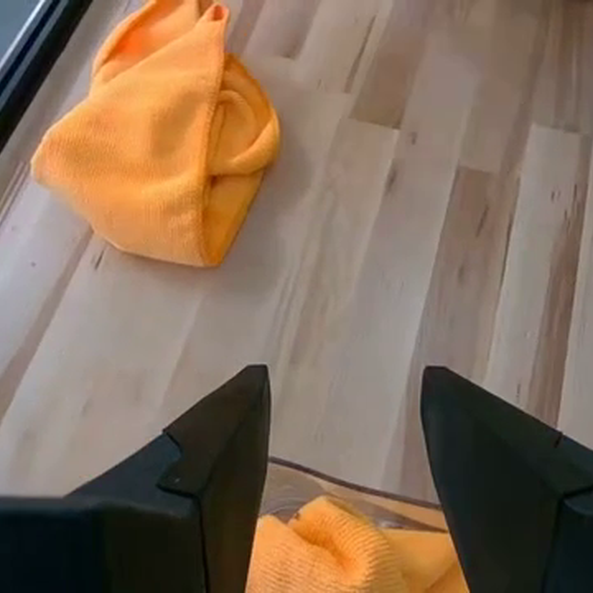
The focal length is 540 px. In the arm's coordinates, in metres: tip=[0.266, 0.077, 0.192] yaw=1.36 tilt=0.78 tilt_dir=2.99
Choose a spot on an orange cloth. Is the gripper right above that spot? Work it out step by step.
Orange cloth: at (155, 157)
Where the gripper would land: (347, 488)
Error right in the picture ≈ -0.111 m
Error up in the picture ≈ 0.189 m
Picture right, in the arm's axes = (cos(yaw), sin(yaw)) = (cos(1.36), sin(1.36)) = (0.209, 0.978)
Picture up, in the arm's axes = (-sin(yaw), cos(yaw)) = (-0.978, 0.209)
Move = error right * picture right + error up * picture up = -0.111 * (0.209, 0.978) + 0.189 * (-0.978, 0.209) = (-0.208, -0.069) m
Target = tip + move = (0.266, 0.077) + (-0.208, -0.069) = (0.058, 0.008) m
Distance to move = sqrt((-0.208)^2 + (-0.069)^2) = 0.219 m
Lined up (within 0.02 m)? 0.219 >= 0.02, so no
